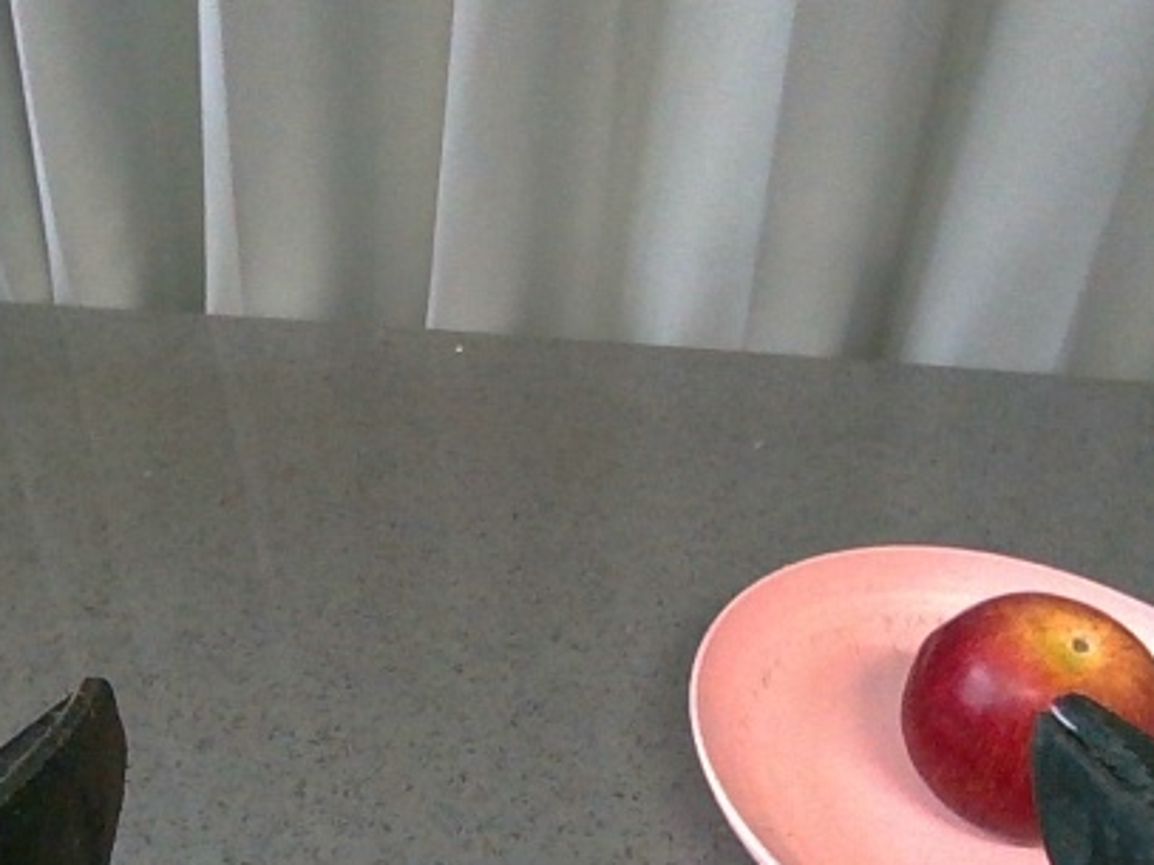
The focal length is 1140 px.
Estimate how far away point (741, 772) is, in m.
0.399
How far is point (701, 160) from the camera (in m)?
0.668
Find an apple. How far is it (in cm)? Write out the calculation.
Location: (1005, 696)
Edges: (927, 785), (1122, 625)
Apparent size = √((1122 − 927)² + (785 − 625)²) = 252 px
Actual size ≈ 8.1 cm
Distance = focal length × actual size / apparent size = 1140 × 8.1 / 252 = 36.6 cm
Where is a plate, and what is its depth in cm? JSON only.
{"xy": [806, 744], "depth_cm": 41.9}
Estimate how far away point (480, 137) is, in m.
0.658
